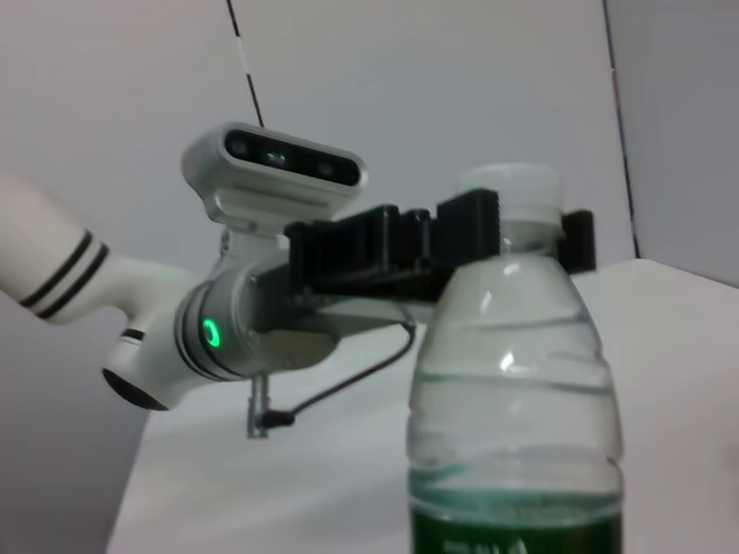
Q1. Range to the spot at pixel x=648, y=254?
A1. The depth is 87.8 cm.

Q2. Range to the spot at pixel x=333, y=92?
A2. The depth is 79.2 cm.

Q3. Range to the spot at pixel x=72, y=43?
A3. The depth is 74.3 cm.

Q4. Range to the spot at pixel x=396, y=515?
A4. The depth is 46.8 cm.

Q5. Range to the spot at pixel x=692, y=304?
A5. The depth is 70.7 cm.

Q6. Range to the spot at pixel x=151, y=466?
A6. The depth is 62.7 cm.

